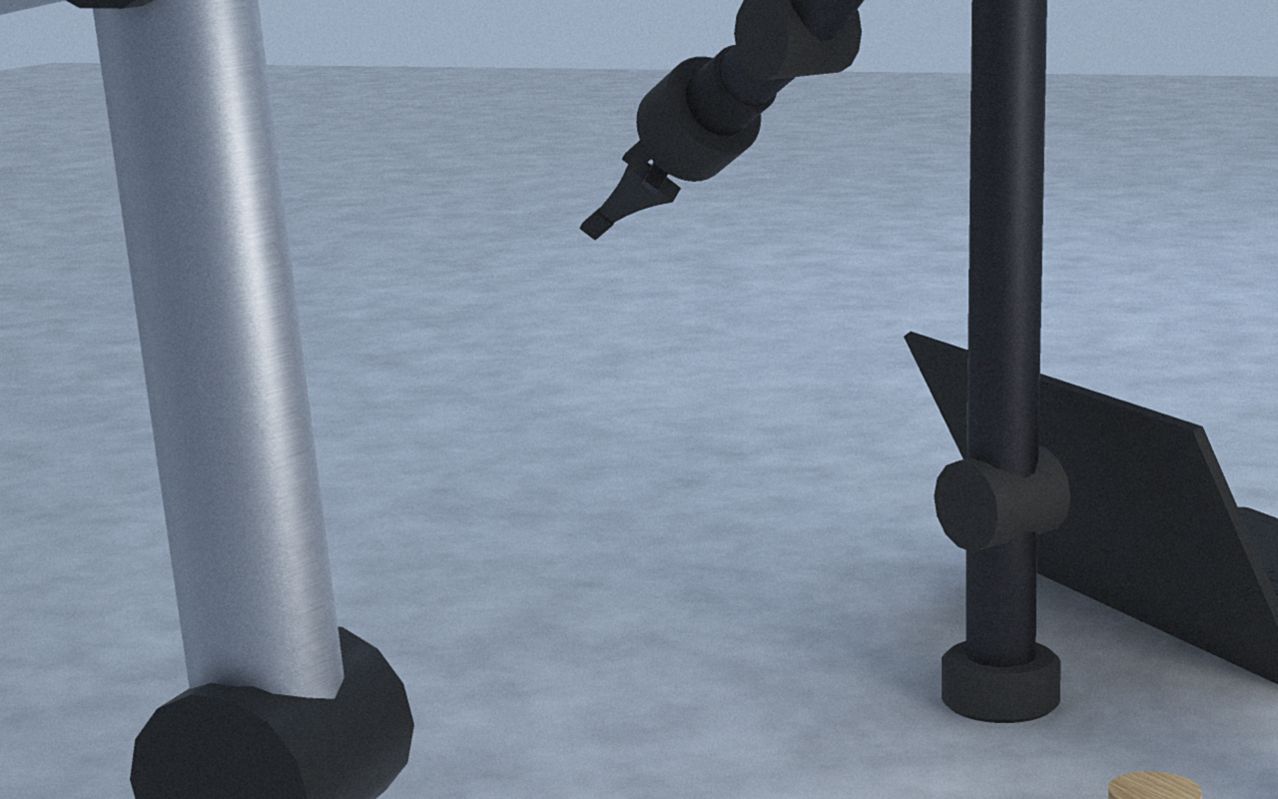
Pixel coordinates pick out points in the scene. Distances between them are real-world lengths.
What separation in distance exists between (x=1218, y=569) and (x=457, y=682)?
1.765ft

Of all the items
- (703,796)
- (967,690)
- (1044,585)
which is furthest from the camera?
(1044,585)

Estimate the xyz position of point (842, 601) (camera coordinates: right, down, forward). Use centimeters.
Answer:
(15.9, 15.8, 176.0)

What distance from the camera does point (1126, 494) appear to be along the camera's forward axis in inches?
62.37

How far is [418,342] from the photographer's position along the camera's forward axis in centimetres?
276.8

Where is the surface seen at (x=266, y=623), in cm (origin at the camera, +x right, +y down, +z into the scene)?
(-18.3, 11.0, 110.5)

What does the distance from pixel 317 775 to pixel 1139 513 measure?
711 millimetres

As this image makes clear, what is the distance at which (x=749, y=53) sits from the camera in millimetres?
1585

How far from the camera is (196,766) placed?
1.11 m

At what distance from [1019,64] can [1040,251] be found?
124mm

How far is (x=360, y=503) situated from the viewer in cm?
207.3

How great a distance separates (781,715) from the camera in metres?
1.53

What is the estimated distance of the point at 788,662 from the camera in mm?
1631

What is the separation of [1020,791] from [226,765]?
1.745 ft

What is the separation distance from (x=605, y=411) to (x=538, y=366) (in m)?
0.25

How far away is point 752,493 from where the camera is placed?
2064 mm

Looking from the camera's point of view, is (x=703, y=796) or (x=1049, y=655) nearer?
(x=703, y=796)

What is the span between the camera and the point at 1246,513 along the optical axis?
6.276 ft

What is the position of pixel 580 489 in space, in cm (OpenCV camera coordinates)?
(-5.4, 8.4, 209.6)

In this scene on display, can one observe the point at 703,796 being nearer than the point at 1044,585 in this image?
Yes

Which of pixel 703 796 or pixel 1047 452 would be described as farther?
pixel 1047 452

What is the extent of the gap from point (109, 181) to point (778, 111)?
5.161 ft

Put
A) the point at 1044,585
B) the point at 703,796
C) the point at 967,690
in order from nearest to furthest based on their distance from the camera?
the point at 703,796, the point at 967,690, the point at 1044,585
